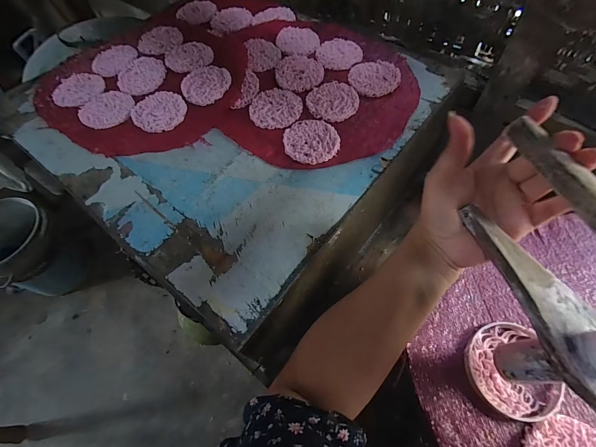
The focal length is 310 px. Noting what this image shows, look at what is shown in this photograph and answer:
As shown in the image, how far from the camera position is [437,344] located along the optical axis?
321 mm

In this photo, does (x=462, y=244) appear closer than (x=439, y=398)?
Yes

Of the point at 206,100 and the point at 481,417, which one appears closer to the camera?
the point at 481,417

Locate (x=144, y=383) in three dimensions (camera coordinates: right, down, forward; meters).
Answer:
(-0.599, 0.623, 1.196)

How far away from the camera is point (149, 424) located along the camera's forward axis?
1.12m

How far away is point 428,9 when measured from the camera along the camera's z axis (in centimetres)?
63.8

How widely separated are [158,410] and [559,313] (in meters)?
1.34

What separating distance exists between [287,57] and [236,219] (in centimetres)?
31.2

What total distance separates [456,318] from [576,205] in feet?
0.60

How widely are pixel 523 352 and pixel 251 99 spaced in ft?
1.49

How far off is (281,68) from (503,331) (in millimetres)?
477

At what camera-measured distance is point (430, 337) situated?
324mm

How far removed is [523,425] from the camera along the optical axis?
287mm

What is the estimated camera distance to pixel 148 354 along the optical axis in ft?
4.06

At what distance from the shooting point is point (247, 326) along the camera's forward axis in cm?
31.2

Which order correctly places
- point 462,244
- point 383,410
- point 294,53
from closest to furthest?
point 462,244 < point 383,410 < point 294,53

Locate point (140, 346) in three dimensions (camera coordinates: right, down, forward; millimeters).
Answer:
(-641, 498, 1245)

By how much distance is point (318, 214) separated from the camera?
14.75 inches

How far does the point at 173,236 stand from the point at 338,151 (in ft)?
0.79

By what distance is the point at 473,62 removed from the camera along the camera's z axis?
2.117ft

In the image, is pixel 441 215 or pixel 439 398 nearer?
pixel 441 215

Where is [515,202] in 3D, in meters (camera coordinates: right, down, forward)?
(0.179, -0.017, 0.252)

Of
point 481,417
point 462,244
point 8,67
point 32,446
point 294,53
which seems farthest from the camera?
point 8,67
